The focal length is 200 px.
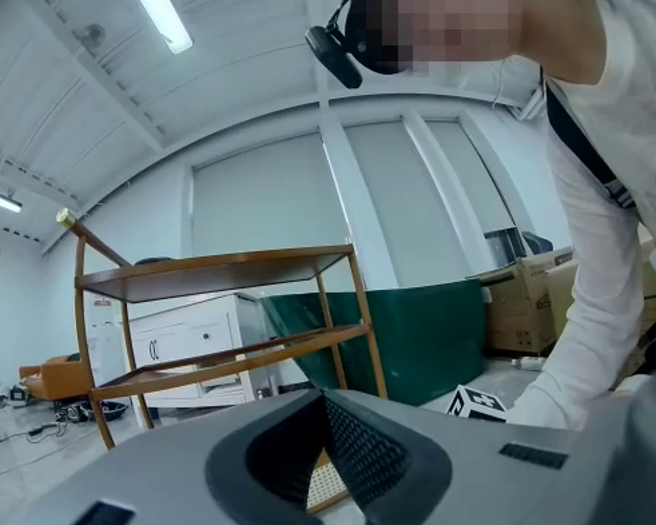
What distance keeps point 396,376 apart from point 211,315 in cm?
104.2

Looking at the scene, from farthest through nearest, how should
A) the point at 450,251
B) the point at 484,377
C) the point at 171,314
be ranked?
the point at 450,251
the point at 171,314
the point at 484,377

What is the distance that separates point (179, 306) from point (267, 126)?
209.9cm

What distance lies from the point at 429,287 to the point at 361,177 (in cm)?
135.9

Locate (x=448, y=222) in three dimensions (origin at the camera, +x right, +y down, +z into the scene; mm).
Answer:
(1214, -430, 1879)

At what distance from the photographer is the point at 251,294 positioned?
1294 millimetres

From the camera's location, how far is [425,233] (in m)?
1.854

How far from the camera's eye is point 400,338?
2.777 ft

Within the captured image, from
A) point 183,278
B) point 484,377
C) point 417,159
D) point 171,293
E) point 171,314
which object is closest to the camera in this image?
point 183,278

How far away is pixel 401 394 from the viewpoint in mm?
826

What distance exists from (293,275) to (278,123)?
2.214 meters

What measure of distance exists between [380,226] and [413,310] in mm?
1004

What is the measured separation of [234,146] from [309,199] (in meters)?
1.228

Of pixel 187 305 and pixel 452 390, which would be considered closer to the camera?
pixel 452 390

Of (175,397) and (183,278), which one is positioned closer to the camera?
(183,278)

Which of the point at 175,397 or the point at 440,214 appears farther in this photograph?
the point at 440,214

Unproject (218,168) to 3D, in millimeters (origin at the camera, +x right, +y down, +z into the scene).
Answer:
(-1305, -1157, 2185)

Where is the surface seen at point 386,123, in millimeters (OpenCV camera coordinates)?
(728, -1762, 2269)

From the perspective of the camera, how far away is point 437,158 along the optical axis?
1880 mm

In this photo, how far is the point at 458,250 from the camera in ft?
5.896

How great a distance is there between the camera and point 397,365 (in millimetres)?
836

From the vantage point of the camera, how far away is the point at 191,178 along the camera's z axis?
215.4cm

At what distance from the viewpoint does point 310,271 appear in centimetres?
65.4
